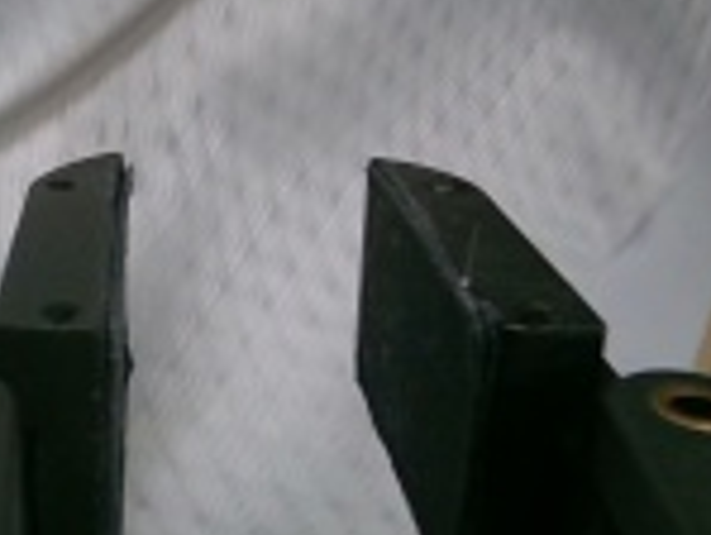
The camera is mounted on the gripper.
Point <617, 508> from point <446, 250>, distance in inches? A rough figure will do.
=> 1 inch
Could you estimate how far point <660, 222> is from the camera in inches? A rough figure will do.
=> 9 inches
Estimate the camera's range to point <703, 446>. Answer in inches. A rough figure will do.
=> 3 inches
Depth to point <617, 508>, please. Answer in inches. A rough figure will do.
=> 3 inches
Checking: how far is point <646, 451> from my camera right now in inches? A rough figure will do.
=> 3 inches
